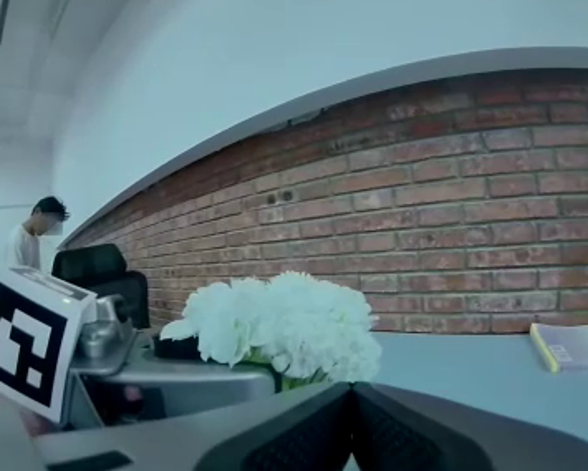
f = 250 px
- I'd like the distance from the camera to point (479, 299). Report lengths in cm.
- I'd estimate 50 cm.
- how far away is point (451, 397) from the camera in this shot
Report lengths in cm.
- About 32 cm.
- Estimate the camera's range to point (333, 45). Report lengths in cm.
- 56 cm or so.
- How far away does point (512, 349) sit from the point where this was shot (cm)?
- About 39 cm.
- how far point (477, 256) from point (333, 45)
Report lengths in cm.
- Just about 64 cm.
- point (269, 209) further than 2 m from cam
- no
